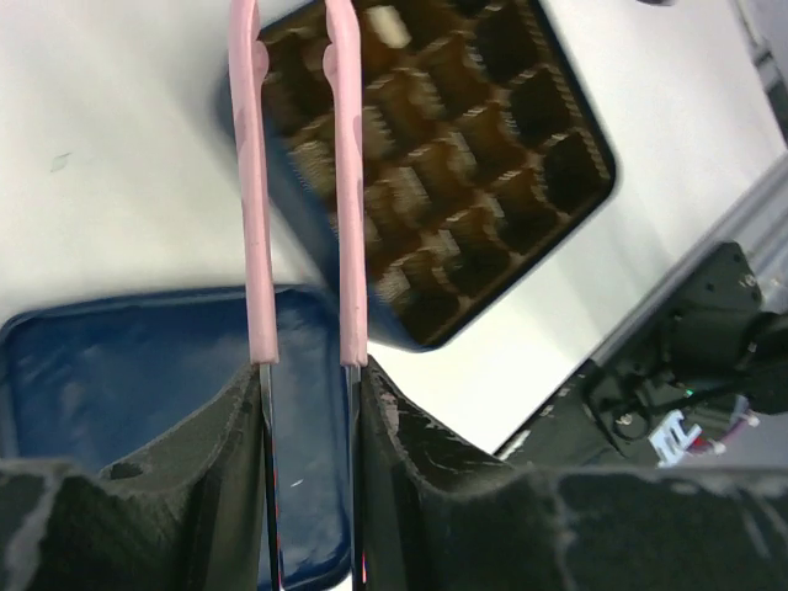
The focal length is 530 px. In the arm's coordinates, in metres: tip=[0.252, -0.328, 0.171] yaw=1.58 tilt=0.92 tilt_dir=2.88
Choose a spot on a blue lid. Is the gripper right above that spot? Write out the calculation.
Blue lid: at (144, 369)
Where the gripper would land: (219, 330)
Offset right in the picture ~ -0.040 m
Offset up in the picture ~ -0.020 m
Picture right, in the arm's axes = (cos(yaw), sin(yaw)) = (cos(1.58), sin(1.58)) = (-0.009, 1.000)
Picture up, in the arm's axes = (-sin(yaw), cos(yaw)) = (-1.000, -0.009)
Move = offset right * picture right + offset up * picture up = -0.040 * (-0.009, 1.000) + (-0.020) * (-1.000, -0.009) = (0.020, -0.040) m
Target = tip + move = (0.252, -0.328) + (0.020, -0.040) = (0.272, -0.368) m
Distance to move = sqrt(0.020**2 + (-0.040)**2) = 0.045 m
Lined up (within 0.02 m)? 0.045 >= 0.02, so no
